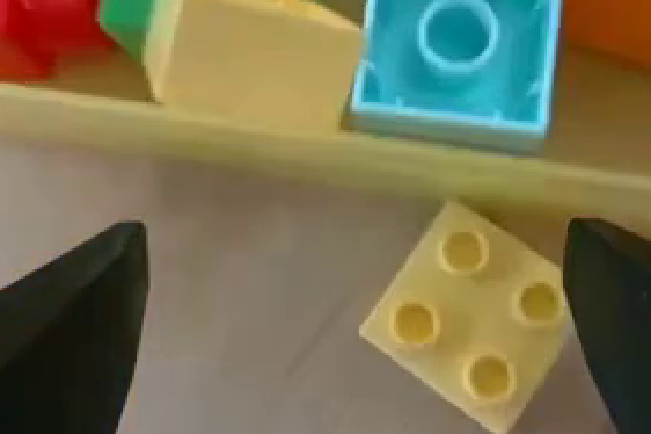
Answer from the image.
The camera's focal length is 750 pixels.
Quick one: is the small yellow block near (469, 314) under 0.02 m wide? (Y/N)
N.
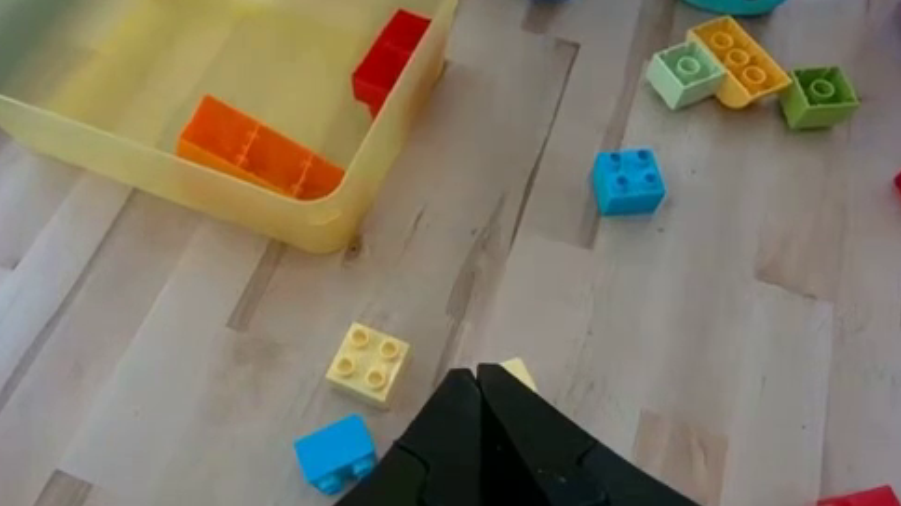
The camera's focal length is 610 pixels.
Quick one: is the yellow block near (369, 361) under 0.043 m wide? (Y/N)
Y.
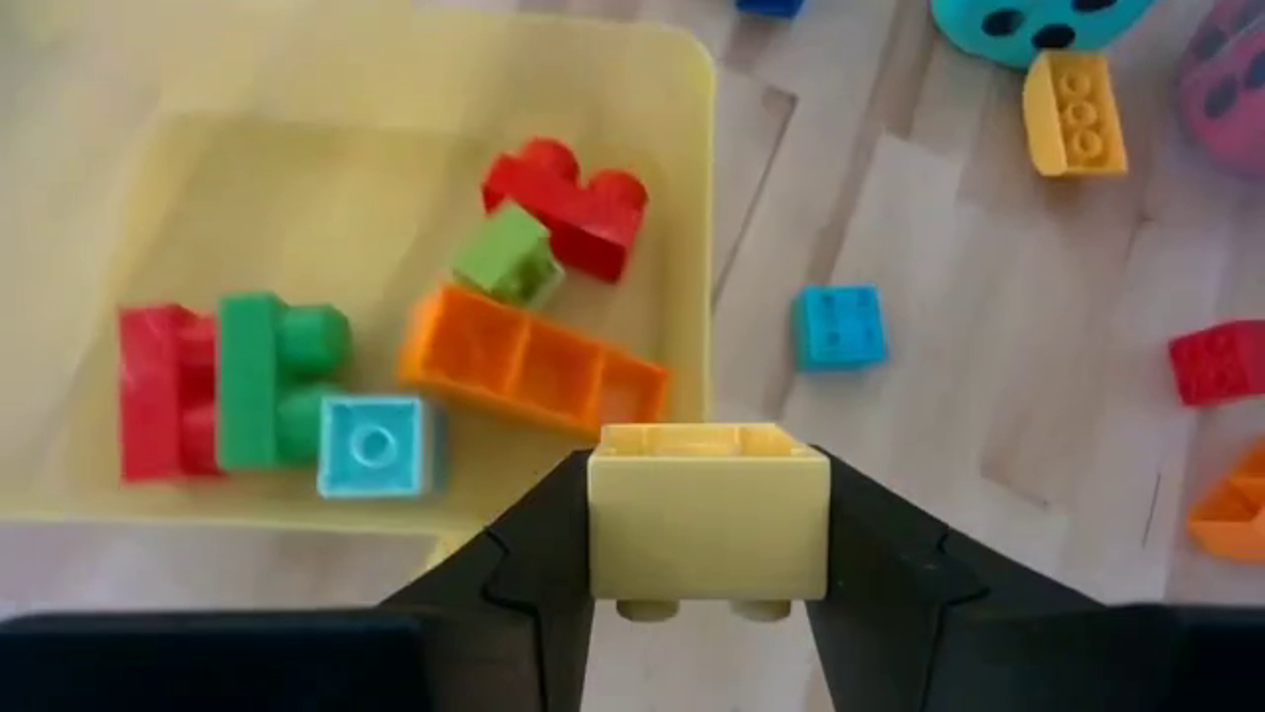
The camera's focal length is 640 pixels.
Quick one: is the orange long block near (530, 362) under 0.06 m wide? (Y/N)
Y.
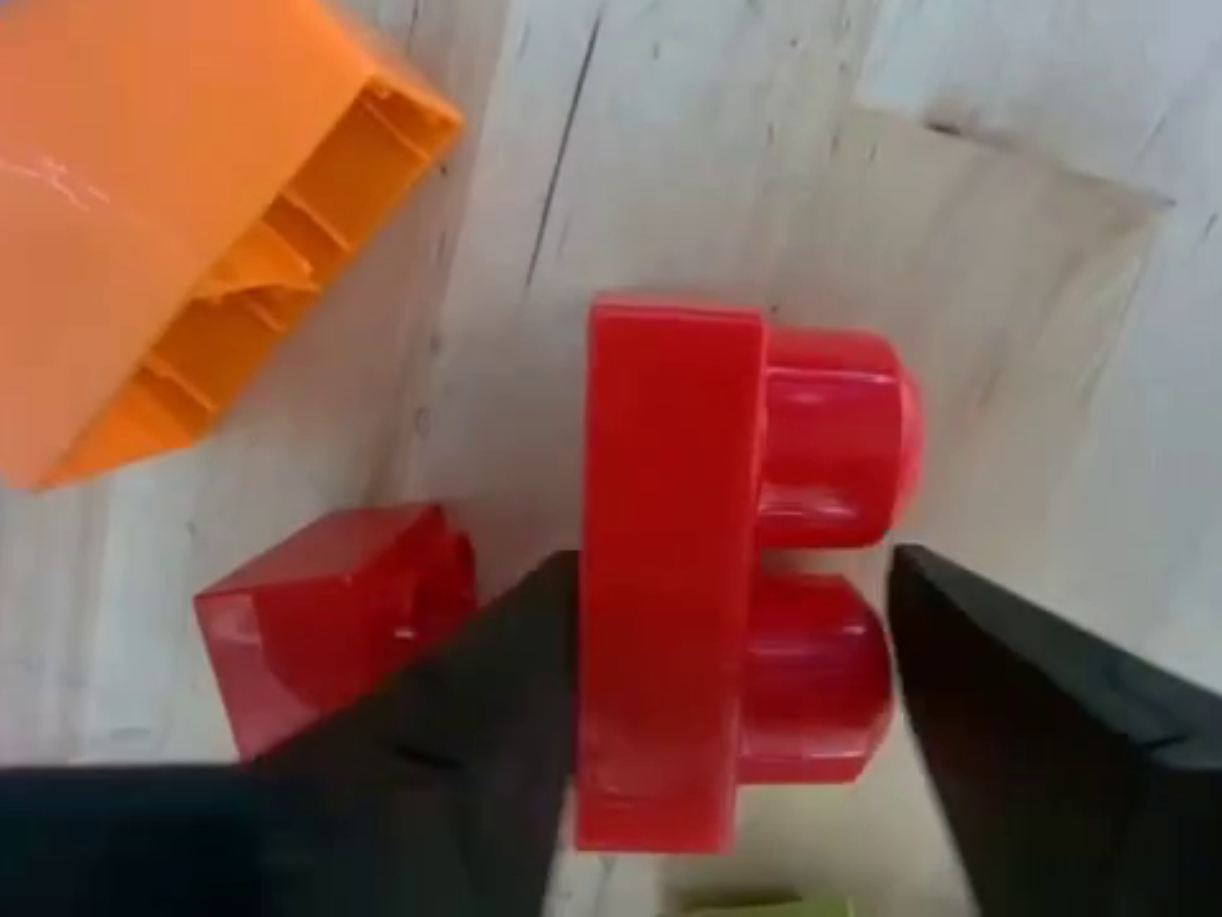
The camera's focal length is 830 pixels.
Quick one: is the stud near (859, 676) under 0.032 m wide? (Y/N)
Y.
